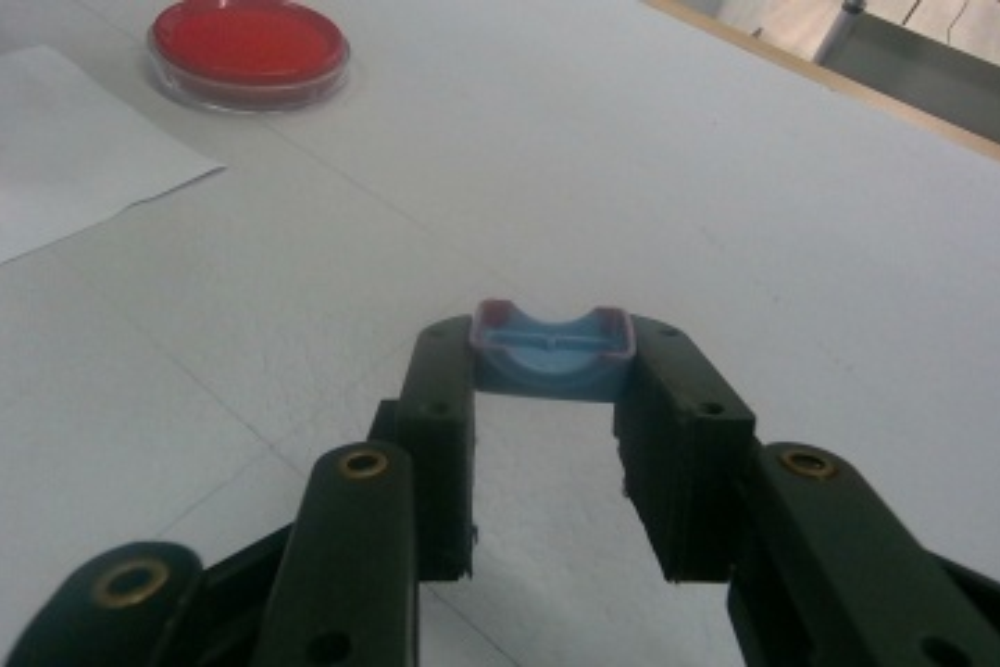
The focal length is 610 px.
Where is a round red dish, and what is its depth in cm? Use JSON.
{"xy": [251, 54], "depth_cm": 24.3}
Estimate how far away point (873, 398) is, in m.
0.196
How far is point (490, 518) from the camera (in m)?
0.145
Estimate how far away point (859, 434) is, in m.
0.184
